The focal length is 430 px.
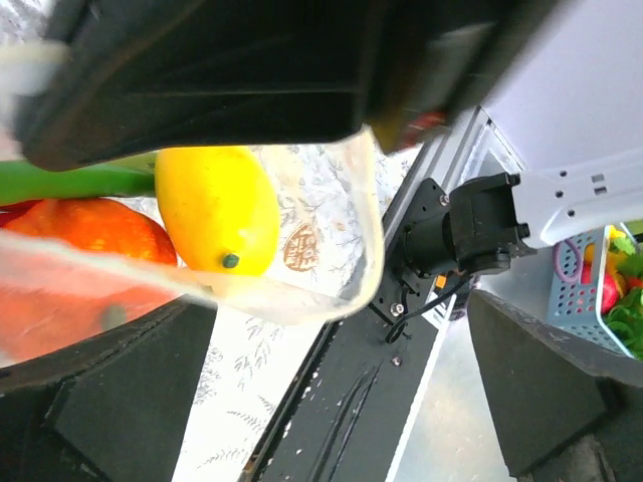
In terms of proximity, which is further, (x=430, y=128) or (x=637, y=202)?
(x=637, y=202)

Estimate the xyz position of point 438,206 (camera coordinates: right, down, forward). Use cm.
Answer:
(14.8, -4.4, 53.8)

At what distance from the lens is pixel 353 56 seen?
0.087m

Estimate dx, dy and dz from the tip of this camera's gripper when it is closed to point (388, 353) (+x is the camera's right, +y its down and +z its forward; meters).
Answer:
(0.063, 0.096, 0.293)

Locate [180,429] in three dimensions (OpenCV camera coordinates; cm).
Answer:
(-4.0, 5.3, 12.3)

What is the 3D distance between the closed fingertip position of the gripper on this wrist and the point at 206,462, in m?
0.247

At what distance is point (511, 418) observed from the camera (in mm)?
107

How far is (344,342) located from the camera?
417mm

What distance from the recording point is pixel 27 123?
97mm

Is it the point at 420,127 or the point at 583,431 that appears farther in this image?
the point at 420,127

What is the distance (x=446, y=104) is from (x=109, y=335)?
0.093m

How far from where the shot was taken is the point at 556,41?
56.5 cm

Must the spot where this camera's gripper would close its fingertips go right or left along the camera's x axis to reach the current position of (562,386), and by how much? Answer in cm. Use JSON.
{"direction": "right", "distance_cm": 4.1}

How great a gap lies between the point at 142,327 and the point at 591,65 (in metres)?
0.671

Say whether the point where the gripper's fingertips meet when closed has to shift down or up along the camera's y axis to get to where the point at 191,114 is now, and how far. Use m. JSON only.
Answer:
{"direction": "up", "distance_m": 0.050}

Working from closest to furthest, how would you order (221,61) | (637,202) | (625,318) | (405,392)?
(221,61) < (637,202) < (405,392) < (625,318)

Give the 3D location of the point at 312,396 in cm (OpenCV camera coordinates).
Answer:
(-0.7, 13.9, 38.6)

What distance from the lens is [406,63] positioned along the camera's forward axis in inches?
3.03

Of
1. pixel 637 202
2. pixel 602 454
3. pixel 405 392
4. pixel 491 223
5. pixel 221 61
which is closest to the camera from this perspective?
pixel 602 454

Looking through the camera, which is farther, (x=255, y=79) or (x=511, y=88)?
(x=511, y=88)

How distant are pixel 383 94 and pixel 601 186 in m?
0.314

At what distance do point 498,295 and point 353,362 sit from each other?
268 mm

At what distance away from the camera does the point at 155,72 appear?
0.086 m

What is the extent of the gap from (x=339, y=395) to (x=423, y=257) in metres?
0.169

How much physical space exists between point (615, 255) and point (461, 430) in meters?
0.375

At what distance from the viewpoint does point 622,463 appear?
0.064 metres

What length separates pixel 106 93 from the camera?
8.6 cm
